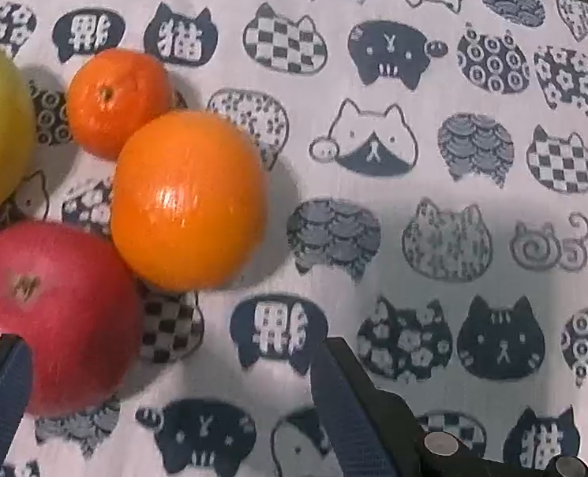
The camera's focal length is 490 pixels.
Seen from the camera, the surface at (252,188) lies at a depth of 15.7 centimeters.
Measured from the camera, the surface at (408,347) is 19.7 centimeters away.
The difference in camera distance, the surface at (424,139) minus the surface at (77,344), is 8.6 centimeters.
The camera is separated from the surface at (556,385) by 18.8 centimeters.
